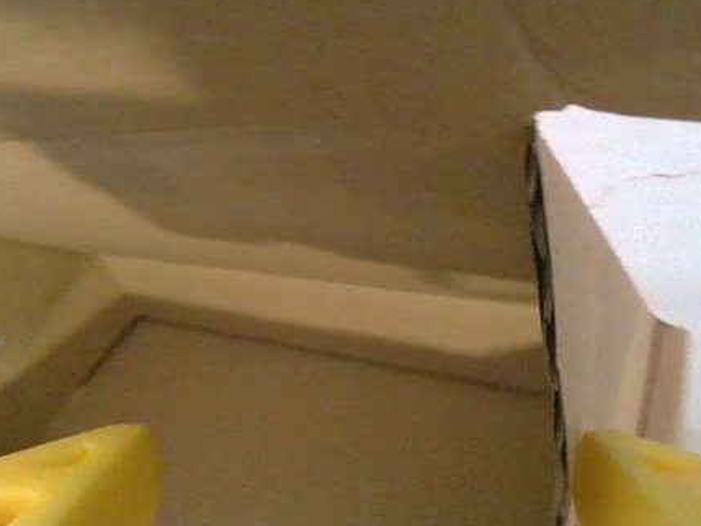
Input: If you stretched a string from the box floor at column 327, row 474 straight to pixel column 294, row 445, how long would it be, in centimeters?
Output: Somewhere around 2.1 centimeters.
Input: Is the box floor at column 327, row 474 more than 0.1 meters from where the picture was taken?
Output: yes
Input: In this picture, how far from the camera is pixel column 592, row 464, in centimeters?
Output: The camera is 8.8 centimeters from pixel column 592, row 464.
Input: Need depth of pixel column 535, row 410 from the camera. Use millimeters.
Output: Around 248 millimeters.
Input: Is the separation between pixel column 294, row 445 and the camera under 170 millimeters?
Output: no
